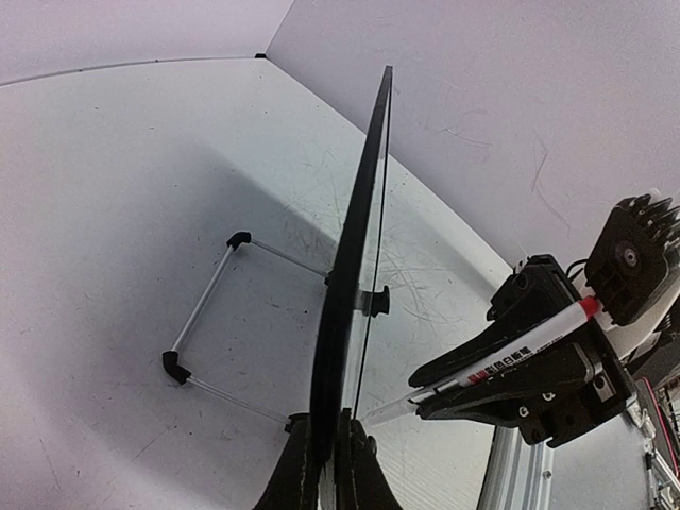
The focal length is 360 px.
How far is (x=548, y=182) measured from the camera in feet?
1.921

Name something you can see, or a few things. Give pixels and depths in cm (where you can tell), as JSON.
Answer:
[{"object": "wire stand", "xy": [201, 302]}, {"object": "board", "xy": [358, 235], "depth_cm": 8.5}]

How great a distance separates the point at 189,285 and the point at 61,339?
0.386 feet

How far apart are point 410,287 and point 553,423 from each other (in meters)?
0.289

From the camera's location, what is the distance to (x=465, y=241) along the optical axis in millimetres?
629

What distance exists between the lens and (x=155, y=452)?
0.616 ft

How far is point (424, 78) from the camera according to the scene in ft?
2.044

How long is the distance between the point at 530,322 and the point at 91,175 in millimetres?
378

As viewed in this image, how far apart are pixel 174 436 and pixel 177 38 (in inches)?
23.89

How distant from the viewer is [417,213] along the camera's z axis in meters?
0.596

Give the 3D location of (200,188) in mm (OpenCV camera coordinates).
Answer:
(-140, -64, 367)

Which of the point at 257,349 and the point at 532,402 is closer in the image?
the point at 532,402

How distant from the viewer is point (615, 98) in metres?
0.466

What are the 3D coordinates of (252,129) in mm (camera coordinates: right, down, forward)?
(-115, -175, 503)

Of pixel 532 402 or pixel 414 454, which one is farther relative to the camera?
pixel 414 454

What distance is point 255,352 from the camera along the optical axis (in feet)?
0.917

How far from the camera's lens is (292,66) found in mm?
738
